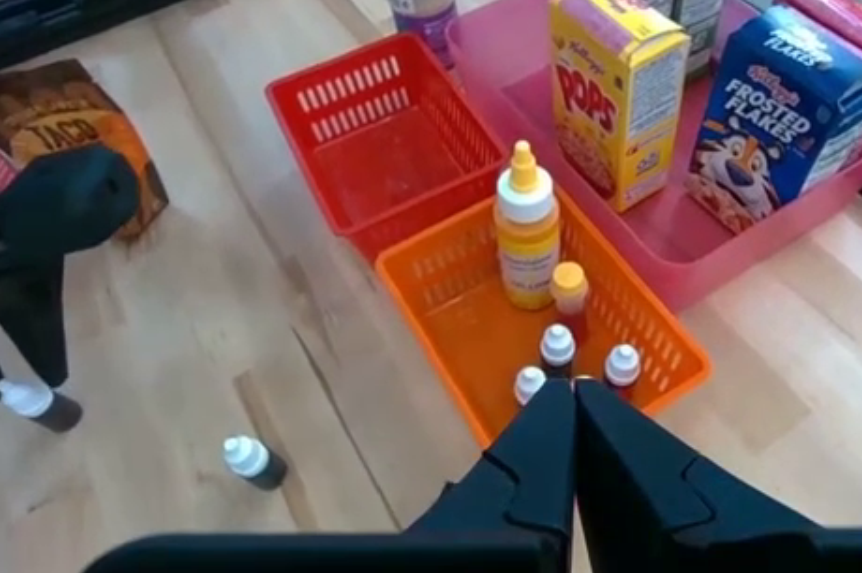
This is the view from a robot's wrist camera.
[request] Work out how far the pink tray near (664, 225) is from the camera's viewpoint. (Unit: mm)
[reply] Maybe 399 mm.
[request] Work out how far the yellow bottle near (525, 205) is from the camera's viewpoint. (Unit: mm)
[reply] Maybe 293 mm.
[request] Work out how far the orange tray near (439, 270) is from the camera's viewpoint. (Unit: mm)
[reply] Maybe 358 mm.
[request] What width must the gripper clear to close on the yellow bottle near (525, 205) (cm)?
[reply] That'd be about 3.2 cm.
